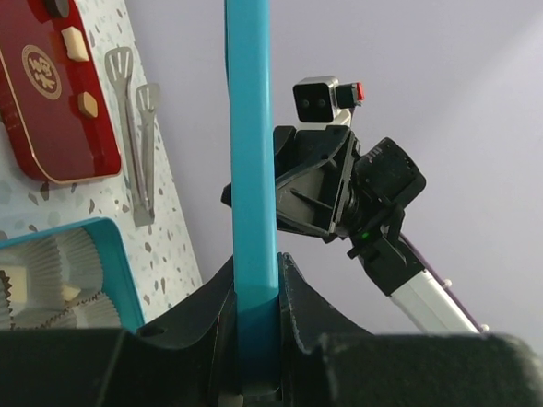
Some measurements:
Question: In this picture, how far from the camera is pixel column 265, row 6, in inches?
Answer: 4.2 in, roughly.

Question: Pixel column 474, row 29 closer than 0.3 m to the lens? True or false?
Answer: False

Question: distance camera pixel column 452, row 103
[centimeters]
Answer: Roughly 70.2 cm.

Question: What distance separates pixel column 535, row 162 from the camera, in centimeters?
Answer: Somewhere near 70.7 cm.

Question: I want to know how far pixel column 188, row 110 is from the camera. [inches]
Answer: About 29.1 in from the camera.

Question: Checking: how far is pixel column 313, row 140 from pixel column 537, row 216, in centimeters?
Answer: They're about 65.2 cm apart.

